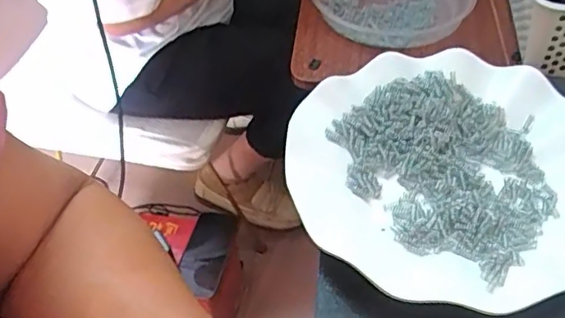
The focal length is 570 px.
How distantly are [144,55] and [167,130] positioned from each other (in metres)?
0.122

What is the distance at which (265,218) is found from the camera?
3.792ft

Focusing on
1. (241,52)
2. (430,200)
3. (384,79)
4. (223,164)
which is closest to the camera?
(430,200)

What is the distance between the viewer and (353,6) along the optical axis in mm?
855

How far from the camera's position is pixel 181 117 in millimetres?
963

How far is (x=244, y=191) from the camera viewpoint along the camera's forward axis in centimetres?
116.4

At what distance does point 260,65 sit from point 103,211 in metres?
0.637

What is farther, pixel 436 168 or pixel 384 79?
pixel 384 79

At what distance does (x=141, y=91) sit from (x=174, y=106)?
5.6 cm

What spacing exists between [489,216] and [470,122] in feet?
0.230

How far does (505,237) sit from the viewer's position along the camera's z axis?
0.941ft

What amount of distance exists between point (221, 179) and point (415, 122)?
31.72 inches

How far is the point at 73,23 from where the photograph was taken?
0.849 meters

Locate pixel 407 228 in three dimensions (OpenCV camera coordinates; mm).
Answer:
(67, 37, 299)

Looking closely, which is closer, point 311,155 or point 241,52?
point 311,155

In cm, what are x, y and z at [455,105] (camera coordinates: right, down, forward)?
(10.8, -3.3, 34.7)

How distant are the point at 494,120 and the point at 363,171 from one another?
0.094m

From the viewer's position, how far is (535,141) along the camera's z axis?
33.3 cm

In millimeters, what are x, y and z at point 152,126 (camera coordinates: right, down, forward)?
(-207, -51, 947)

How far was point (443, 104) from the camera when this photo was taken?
341 millimetres

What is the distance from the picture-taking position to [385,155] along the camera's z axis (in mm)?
331

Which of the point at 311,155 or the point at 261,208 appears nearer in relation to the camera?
the point at 311,155

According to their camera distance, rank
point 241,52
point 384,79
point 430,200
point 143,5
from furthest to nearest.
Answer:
point 241,52
point 143,5
point 384,79
point 430,200
